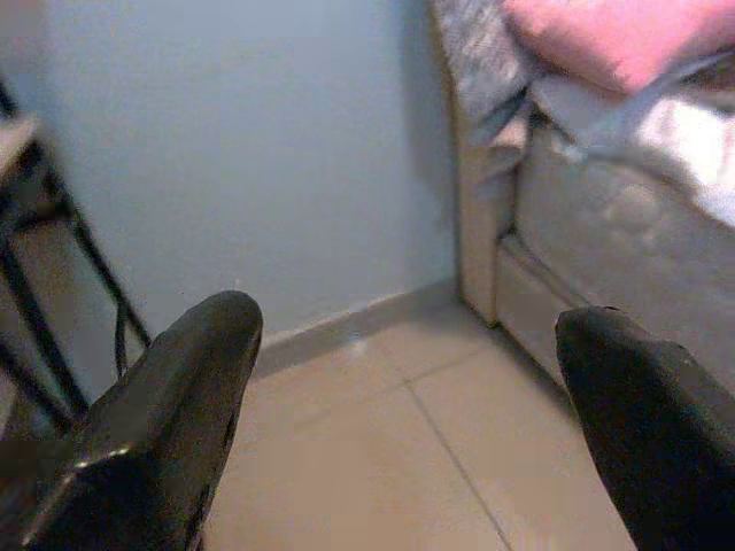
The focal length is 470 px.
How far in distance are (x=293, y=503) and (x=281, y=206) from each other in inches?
21.37

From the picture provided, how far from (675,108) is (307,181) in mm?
582

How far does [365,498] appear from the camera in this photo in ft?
2.720

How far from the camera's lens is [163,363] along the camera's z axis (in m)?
0.070

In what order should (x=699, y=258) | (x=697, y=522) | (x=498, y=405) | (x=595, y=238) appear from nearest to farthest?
(x=697, y=522), (x=699, y=258), (x=595, y=238), (x=498, y=405)

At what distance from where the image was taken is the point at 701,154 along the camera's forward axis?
512 mm

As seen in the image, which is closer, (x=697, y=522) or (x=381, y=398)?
(x=697, y=522)

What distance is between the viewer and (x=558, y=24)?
612 mm

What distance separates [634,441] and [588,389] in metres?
0.015

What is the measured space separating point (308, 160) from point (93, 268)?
421mm

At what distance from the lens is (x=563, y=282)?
2.584 ft

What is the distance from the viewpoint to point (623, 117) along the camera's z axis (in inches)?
23.41

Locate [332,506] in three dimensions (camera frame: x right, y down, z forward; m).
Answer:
(-0.067, 0.404, 0.827)

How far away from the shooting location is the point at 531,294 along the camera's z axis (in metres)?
0.871

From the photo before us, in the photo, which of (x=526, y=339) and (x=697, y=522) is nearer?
(x=697, y=522)

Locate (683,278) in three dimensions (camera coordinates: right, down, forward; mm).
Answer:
(371, 0, 553)

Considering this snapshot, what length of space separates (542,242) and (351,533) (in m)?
0.591

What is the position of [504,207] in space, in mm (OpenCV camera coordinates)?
(247, -131, 865)

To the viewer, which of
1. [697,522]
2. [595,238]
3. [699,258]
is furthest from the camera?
[595,238]

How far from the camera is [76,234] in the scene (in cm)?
77.9

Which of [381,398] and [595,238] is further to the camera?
[381,398]

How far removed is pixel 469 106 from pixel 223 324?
71.6 centimetres

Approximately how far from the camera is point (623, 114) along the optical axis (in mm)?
595
